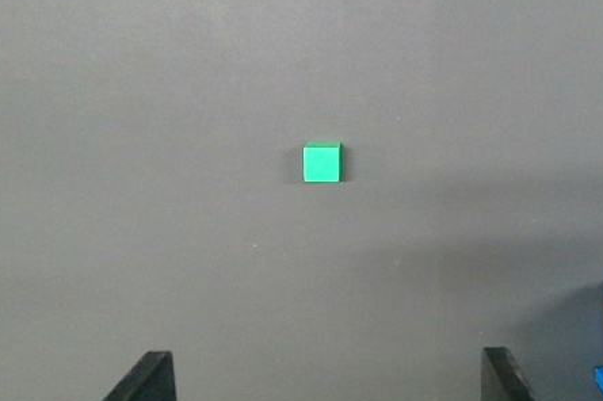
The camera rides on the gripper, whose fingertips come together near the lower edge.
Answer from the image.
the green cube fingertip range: 373 mm
